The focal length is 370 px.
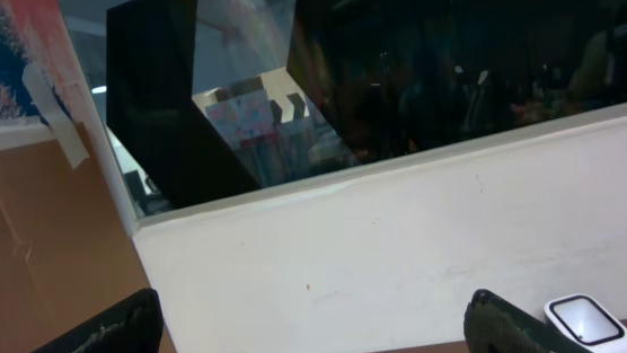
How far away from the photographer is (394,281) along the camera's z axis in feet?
2.367

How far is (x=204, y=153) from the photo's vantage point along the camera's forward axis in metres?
0.777

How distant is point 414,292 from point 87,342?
28.50 inches

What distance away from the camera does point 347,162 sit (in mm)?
733

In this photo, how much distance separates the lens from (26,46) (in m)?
0.653

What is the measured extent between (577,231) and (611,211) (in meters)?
0.062

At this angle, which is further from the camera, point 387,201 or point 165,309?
point 165,309

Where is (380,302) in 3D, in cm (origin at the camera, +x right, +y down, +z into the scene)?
(13.5, 25.4, 73.6)

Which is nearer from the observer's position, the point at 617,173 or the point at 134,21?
the point at 617,173

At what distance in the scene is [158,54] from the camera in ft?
2.445

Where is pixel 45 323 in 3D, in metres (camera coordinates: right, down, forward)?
(-0.420, 0.230, 0.563)

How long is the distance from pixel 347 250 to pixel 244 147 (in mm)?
299

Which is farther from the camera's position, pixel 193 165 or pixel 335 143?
pixel 193 165

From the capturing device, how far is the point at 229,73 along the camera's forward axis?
0.731 metres

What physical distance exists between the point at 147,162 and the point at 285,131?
32.4 centimetres

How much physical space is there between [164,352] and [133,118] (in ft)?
1.707

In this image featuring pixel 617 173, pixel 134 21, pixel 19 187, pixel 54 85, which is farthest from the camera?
pixel 134 21

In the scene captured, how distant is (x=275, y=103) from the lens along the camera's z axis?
0.729 m

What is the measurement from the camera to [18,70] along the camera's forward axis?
62.6 centimetres

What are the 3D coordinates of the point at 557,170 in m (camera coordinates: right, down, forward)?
(0.422, -0.010, 0.632)

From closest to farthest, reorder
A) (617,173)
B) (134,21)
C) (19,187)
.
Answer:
(19,187), (617,173), (134,21)

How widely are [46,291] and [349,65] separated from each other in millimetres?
642

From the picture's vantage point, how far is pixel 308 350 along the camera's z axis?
30.93 inches
